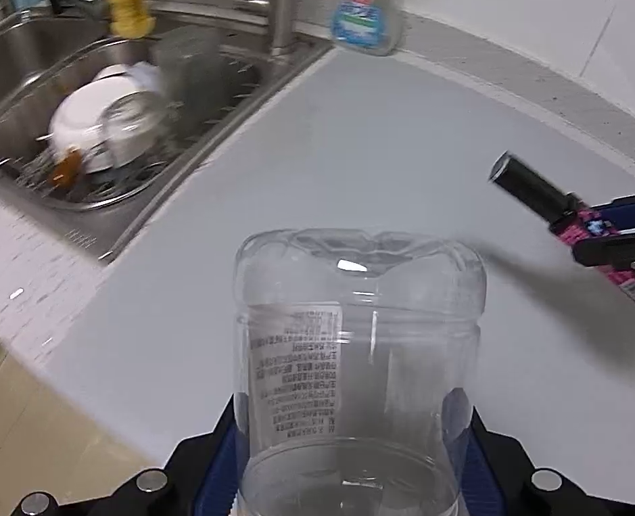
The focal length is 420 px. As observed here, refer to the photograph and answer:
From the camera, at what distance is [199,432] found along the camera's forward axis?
0.720ft

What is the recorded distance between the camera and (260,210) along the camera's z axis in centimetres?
31.8

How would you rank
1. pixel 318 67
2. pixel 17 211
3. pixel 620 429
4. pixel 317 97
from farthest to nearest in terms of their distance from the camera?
pixel 318 67
pixel 317 97
pixel 17 211
pixel 620 429

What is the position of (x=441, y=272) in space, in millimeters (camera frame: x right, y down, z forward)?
(28, 3, 90)

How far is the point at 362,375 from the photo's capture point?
0.265 ft

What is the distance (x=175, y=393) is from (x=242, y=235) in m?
0.125

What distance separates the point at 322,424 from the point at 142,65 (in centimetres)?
54.6

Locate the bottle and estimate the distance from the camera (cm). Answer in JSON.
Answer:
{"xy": [356, 401], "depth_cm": 8.0}

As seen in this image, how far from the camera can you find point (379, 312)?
8.5cm

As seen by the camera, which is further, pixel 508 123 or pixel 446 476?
pixel 508 123

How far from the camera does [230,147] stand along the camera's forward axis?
0.360 meters

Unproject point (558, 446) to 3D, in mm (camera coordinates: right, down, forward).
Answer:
(162, 124, 224)

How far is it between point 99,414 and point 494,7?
570 millimetres

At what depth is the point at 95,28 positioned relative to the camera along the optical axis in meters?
0.580

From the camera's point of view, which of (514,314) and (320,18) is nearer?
(514,314)

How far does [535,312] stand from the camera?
0.285 meters

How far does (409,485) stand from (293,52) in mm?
509

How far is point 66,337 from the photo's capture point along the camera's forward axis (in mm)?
244
